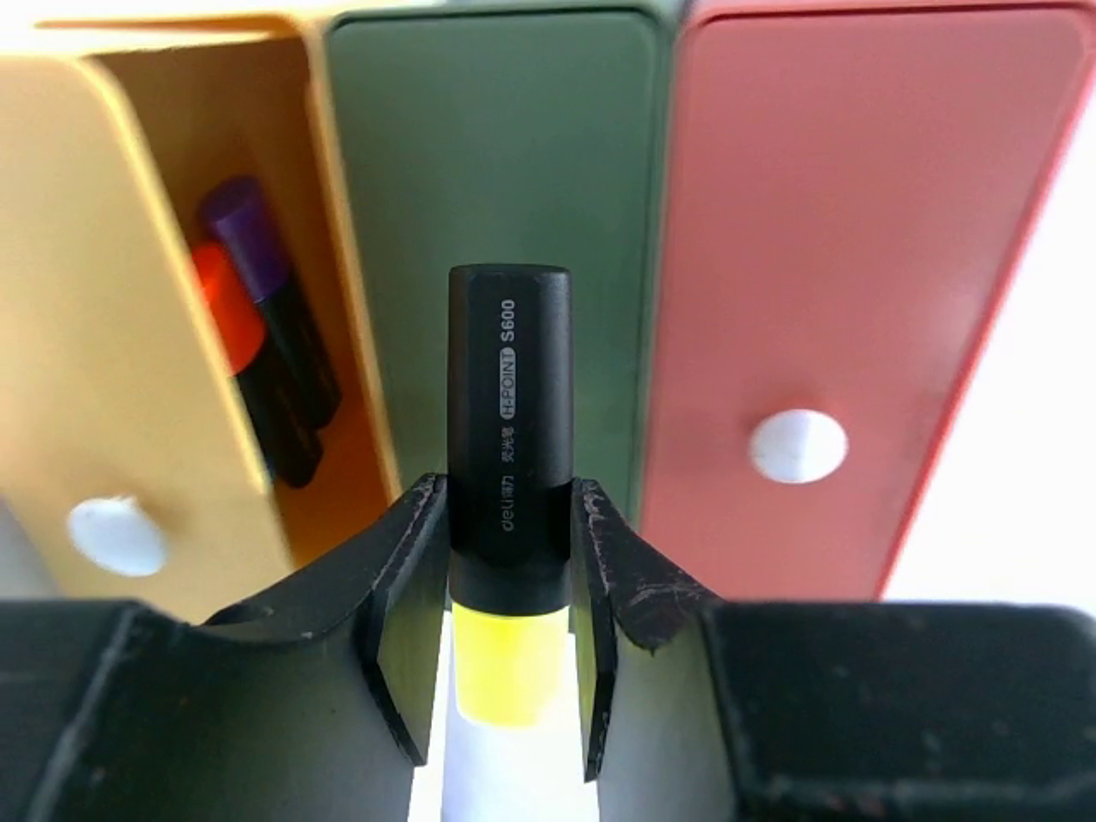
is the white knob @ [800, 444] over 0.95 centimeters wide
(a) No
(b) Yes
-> b
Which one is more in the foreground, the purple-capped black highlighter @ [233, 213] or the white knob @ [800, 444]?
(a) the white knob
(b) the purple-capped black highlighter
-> a
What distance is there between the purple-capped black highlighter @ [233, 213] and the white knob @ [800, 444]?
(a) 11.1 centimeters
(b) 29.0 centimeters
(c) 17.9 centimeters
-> c
